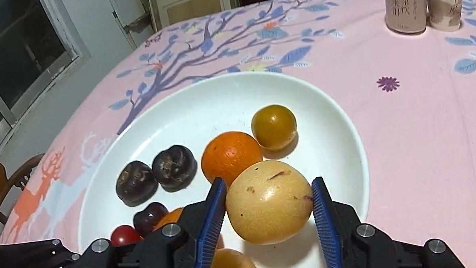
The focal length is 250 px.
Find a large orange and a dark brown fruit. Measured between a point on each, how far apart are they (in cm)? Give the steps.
Large orange: pixel (231, 152), depth ≈ 16.9 cm
Dark brown fruit: pixel (173, 165), depth ≈ 19.8 cm
Difference in the image plane ≈ 5.8 cm
Depth difference = 19.8 - 16.9 = 2.9 cm
Distance = sqrt(difference in the image plane^2 + depth difference^2) = sqrt(5.8^2 + 2.9^2) = 6.5 cm
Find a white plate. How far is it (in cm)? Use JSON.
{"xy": [222, 103], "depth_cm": 26.2}
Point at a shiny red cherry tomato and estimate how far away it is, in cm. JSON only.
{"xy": [124, 234], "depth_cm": 15.3}
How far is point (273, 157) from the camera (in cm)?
20.5
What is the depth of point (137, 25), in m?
1.365
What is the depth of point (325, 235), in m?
0.086
